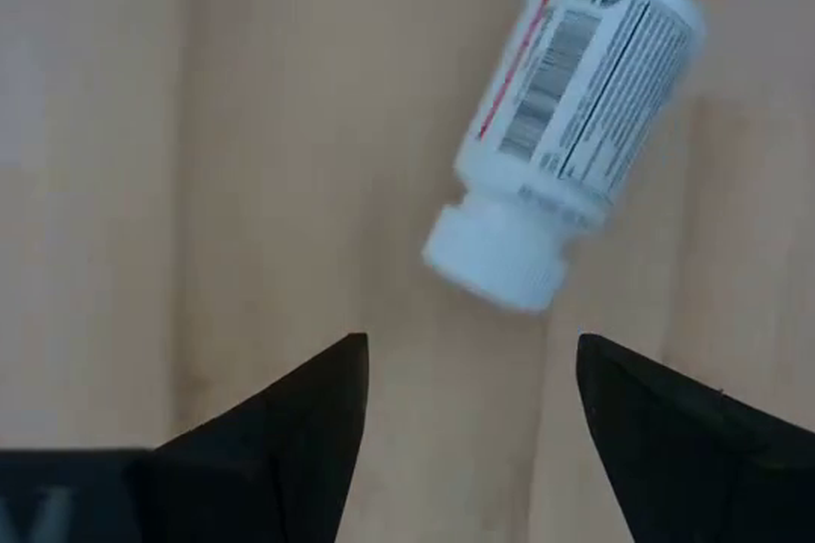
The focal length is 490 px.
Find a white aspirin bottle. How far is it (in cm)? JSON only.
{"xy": [599, 53], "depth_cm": 12.6}
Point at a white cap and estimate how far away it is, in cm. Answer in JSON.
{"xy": [490, 250], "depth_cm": 14.0}
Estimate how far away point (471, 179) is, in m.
0.14
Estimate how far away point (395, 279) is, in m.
0.18
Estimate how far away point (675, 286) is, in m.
0.19
